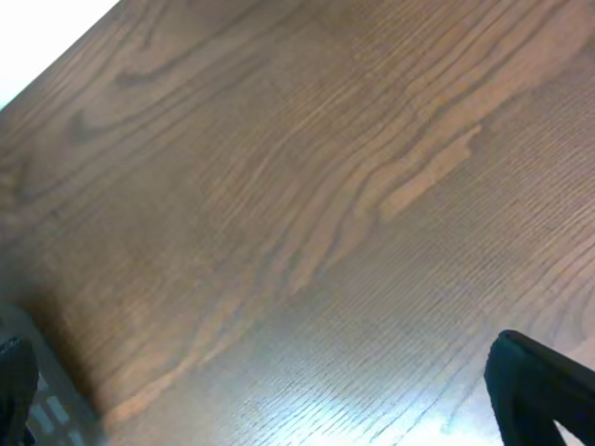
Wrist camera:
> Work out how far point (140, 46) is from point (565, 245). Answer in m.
Roughly 0.446 m.
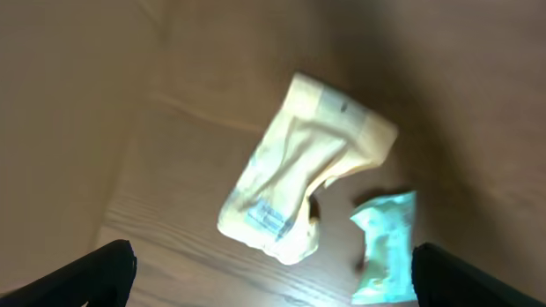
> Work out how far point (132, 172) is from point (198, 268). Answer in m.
Roughly 0.168 m.
